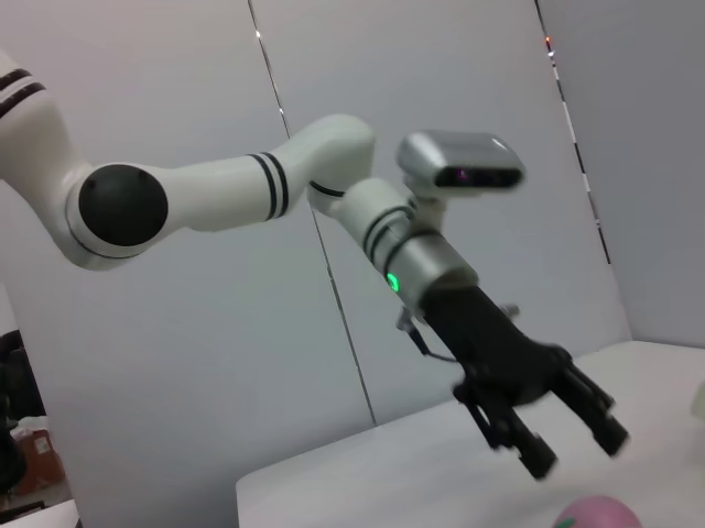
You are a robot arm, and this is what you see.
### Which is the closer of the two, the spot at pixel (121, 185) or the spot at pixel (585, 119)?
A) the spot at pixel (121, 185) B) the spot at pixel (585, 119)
A

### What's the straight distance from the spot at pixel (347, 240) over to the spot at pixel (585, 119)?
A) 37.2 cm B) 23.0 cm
A

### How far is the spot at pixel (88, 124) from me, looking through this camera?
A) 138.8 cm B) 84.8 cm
B

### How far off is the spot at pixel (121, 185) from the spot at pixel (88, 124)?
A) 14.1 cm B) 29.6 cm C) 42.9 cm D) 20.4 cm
C

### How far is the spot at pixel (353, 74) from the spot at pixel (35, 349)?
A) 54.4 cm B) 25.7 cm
A

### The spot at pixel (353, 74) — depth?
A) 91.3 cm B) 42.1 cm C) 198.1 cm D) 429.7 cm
A

